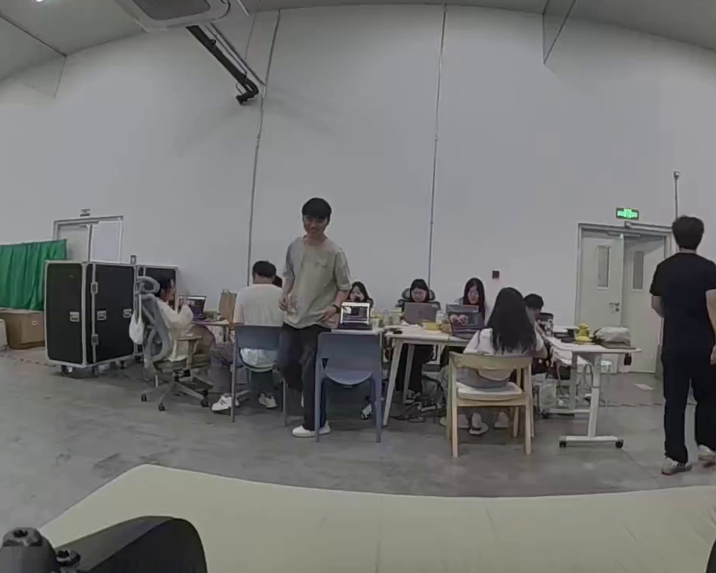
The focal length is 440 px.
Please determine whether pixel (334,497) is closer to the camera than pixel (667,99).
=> yep
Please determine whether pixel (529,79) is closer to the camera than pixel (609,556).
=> nope
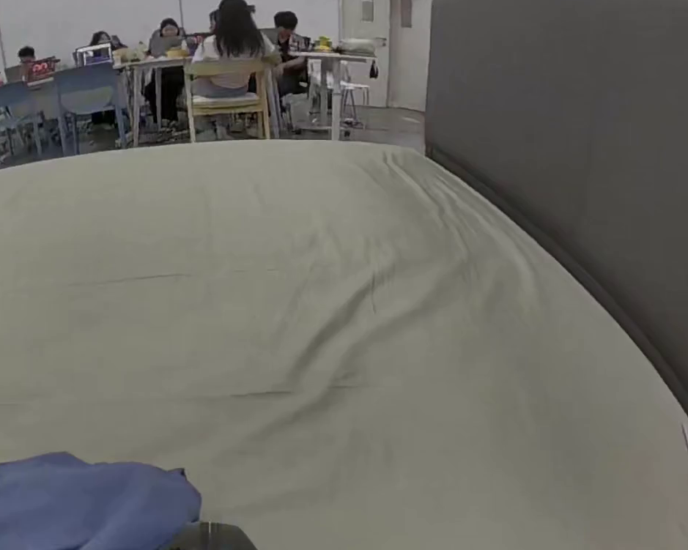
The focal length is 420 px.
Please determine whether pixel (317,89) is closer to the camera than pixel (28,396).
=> nope
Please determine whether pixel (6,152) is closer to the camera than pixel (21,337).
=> nope
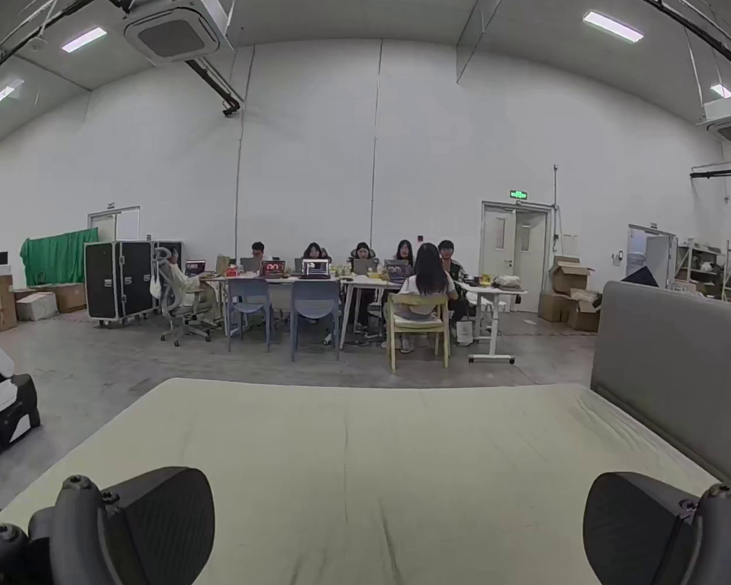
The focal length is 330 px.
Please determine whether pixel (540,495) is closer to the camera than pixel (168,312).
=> yep
